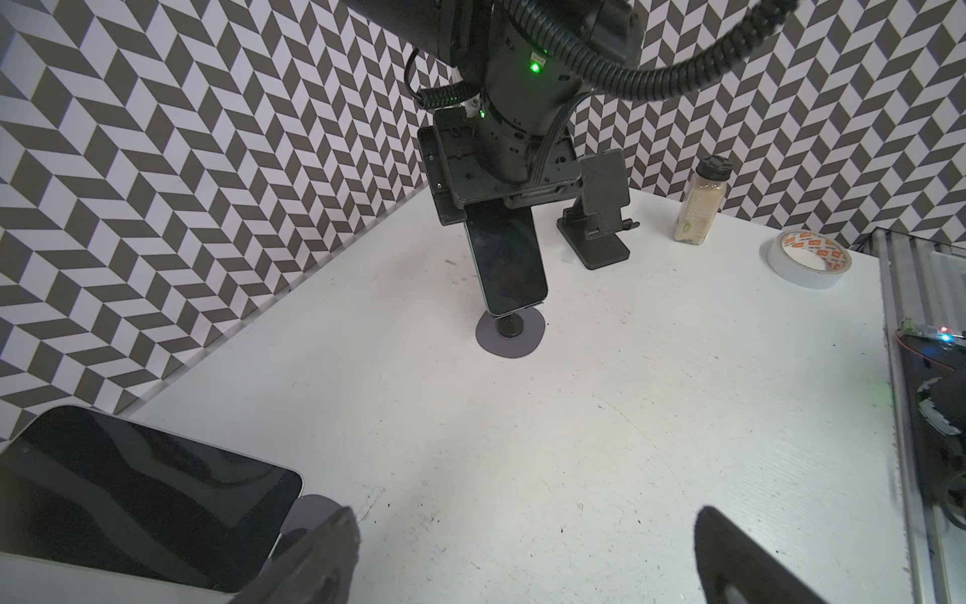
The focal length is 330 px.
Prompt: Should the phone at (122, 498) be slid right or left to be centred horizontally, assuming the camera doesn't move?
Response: right

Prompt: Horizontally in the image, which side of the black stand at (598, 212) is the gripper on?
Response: left

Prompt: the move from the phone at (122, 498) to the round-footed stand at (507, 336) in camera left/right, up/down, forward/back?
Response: 223 millimeters to the right, then 85 millimeters up, then 208 millimeters forward

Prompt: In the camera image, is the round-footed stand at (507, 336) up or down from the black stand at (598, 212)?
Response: down

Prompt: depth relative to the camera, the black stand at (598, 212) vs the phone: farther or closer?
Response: farther

